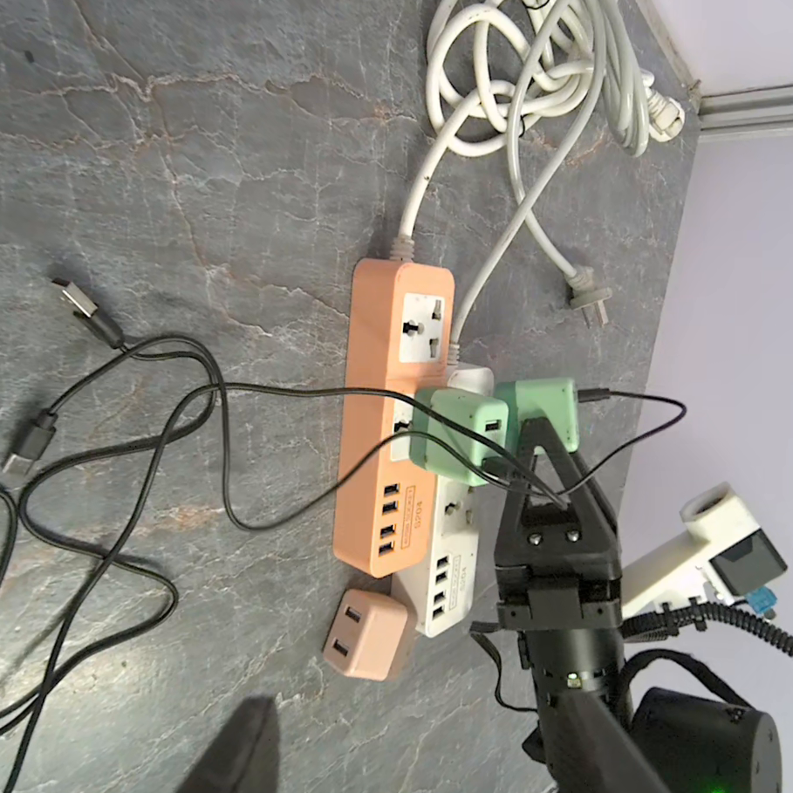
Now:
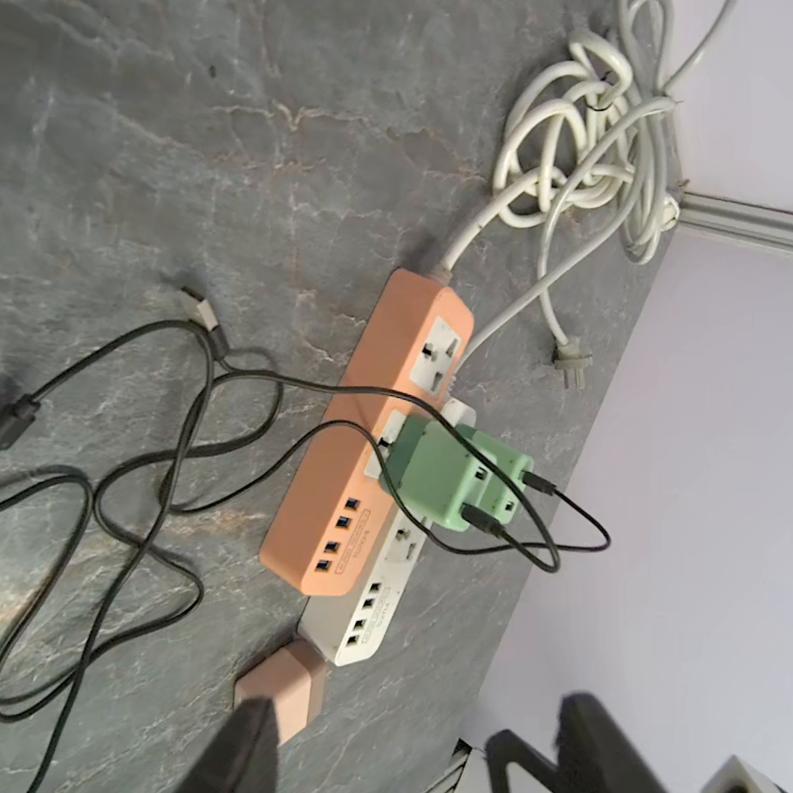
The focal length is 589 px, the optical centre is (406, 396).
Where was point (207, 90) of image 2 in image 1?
[28, 76]
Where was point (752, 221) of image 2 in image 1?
[785, 102]
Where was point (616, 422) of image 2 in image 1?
[679, 360]
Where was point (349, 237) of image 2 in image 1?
[253, 203]
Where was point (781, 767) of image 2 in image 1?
out of view
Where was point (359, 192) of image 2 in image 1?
[251, 154]
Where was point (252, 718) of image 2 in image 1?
on the gripper
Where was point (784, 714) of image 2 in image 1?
out of view
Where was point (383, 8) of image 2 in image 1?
out of view
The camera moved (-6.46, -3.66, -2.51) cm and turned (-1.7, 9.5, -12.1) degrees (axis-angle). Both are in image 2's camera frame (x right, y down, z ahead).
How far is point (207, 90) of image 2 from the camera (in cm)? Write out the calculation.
In image 1: (28, 76)
Lens distortion: small, but non-square pixels can throw off triangulation
Estimated depth ≈ 19.5 cm
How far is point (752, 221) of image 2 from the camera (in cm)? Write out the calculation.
In image 1: (785, 102)
Lens distortion: small, but non-square pixels can throw off triangulation
Estimated depth ≈ 71.4 cm
